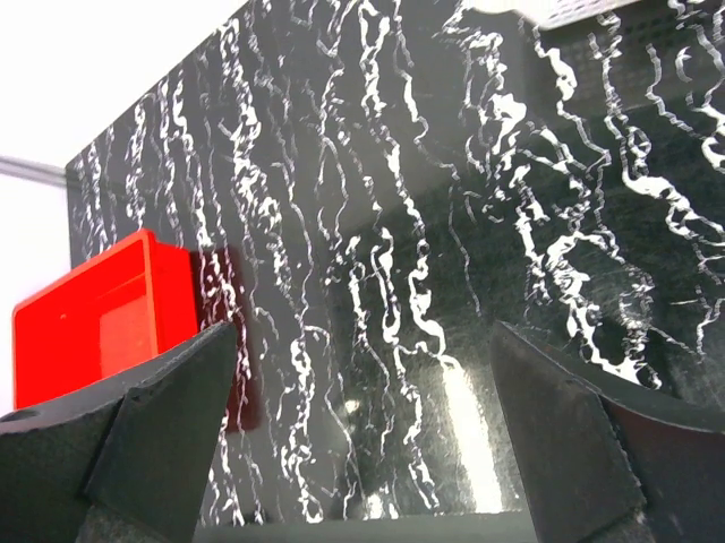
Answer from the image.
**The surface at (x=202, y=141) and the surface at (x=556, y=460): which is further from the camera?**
The surface at (x=202, y=141).

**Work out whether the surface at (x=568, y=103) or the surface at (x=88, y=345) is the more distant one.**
The surface at (x=88, y=345).

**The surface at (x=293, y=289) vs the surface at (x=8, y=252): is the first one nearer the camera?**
Yes.

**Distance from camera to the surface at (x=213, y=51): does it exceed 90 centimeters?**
No.

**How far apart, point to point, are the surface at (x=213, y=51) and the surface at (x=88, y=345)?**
Approximately 55.5 centimeters.

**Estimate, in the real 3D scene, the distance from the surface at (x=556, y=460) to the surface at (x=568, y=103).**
Approximately 37.2 centimeters.

